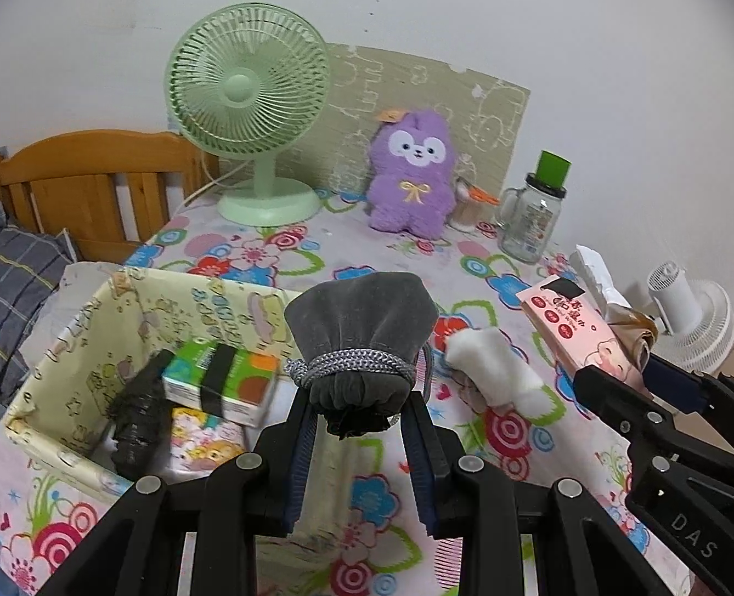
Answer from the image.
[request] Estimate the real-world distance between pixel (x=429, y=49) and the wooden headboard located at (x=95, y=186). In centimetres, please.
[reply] 79.2 centimeters
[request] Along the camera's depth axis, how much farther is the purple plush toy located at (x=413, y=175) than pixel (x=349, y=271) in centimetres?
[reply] 6.3 centimeters
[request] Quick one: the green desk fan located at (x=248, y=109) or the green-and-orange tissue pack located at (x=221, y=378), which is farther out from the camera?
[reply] The green desk fan
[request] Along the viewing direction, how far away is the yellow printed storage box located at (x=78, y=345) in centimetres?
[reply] 15.9 centimeters
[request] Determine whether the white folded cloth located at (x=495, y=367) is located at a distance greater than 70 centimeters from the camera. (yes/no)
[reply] No
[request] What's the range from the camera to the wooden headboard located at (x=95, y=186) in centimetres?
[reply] 59.1 centimeters
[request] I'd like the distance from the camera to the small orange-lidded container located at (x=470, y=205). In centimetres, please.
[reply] 53.7 centimeters
